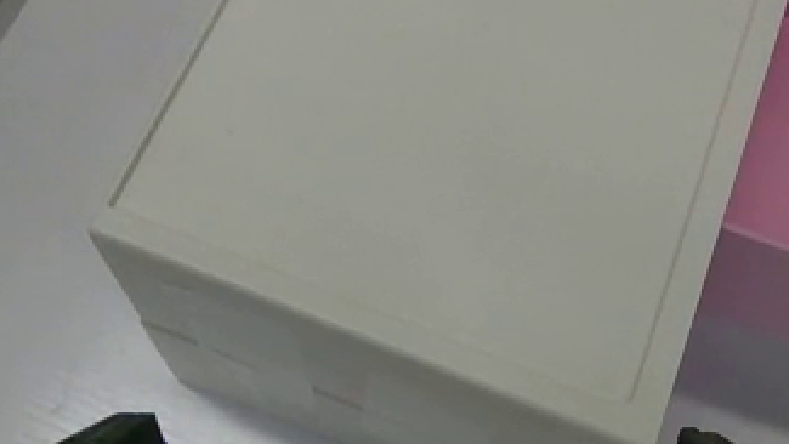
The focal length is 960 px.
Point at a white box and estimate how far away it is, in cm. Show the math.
Position in the image: (413, 219)
Endpoints: (218, 18), (722, 208)
Size in the image = √((722 - 218)² + (208 - 18)²) = 539 px
Actual size ≈ 16.1 cm
Distance = focal length × actual size / size in the image = 960 × 16.1 / 539 = 28.7 cm
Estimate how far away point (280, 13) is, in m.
0.288
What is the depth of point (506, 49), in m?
0.293
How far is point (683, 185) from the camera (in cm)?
28.6
